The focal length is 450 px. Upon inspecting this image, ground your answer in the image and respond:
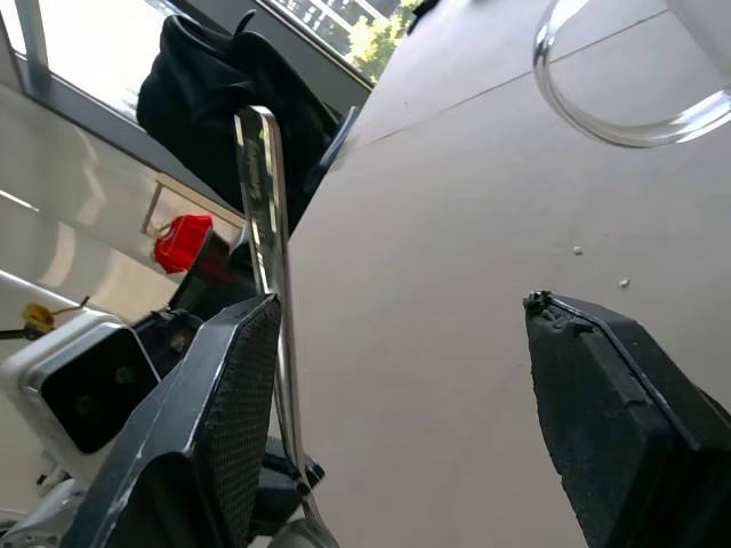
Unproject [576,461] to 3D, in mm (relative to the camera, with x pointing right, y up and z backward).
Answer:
(37, -31, -76)

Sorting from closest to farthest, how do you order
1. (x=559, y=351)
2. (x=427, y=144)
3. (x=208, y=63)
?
(x=559, y=351) < (x=427, y=144) < (x=208, y=63)

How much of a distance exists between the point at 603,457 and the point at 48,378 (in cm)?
17.7

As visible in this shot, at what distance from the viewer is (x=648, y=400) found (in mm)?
62

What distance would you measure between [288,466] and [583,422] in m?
0.090

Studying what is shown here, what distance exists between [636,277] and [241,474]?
15.1 cm

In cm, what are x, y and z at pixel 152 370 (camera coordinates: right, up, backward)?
(-8.9, -4.0, -19.6)

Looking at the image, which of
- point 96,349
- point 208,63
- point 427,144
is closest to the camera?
point 96,349

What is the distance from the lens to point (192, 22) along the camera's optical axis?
3.329 ft

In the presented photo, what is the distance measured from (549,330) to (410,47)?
0.635 metres

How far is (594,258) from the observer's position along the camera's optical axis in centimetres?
18.0

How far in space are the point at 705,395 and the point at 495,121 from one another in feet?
0.890

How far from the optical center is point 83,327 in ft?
0.598

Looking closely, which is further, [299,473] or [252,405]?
[299,473]

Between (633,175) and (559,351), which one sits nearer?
(559,351)

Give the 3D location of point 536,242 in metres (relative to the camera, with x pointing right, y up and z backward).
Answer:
(0.084, 0.016, -0.212)

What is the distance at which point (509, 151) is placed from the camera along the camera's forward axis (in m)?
0.266

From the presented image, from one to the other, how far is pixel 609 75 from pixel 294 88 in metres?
0.929

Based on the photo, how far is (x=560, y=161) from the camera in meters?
0.225

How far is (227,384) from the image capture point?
0.067 meters

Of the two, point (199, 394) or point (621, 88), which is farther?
point (621, 88)

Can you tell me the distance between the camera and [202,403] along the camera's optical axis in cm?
6.2

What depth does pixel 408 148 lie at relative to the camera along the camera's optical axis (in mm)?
418
